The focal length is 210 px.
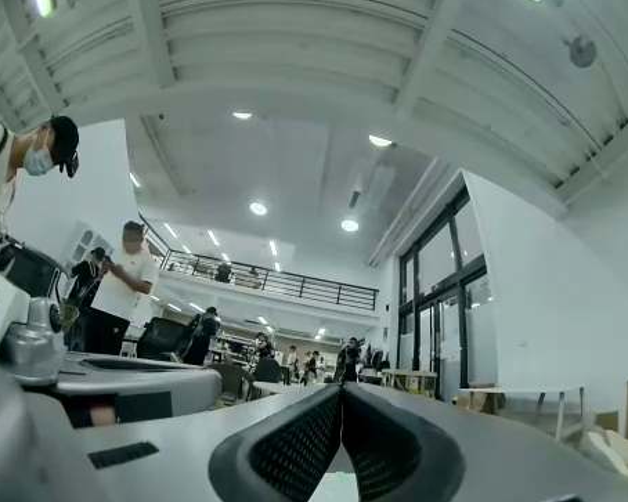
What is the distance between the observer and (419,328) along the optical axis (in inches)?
156.81

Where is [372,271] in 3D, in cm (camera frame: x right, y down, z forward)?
(192.5, 66.5, 664.9)

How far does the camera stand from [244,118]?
4.279 metres

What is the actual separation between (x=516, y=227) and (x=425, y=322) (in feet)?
8.952

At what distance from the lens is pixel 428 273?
422.8 centimetres

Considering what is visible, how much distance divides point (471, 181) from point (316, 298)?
4.911 meters

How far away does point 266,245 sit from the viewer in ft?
23.270

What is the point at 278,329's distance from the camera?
633.8 cm

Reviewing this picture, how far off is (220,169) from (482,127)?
590.9 cm

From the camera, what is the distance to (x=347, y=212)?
5.783m

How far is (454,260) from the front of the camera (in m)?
3.374

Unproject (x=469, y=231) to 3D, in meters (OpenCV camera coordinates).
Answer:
(2.760, -0.426, 3.149)

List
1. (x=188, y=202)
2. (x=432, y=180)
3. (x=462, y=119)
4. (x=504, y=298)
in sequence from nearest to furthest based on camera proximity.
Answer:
(x=462, y=119) → (x=504, y=298) → (x=432, y=180) → (x=188, y=202)

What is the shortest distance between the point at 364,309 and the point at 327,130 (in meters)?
4.704

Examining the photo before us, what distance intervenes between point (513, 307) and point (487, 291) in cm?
86.7

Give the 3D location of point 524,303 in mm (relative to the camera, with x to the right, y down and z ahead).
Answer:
(2251, 502, 1522)

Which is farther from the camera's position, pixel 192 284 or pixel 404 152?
pixel 192 284

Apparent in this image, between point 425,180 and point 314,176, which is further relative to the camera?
point 314,176

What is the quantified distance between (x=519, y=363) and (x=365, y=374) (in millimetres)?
3237

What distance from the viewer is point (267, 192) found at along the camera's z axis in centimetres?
591.6

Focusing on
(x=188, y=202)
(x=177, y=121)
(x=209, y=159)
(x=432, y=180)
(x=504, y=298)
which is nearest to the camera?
(x=504, y=298)

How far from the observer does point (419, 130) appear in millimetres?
1241
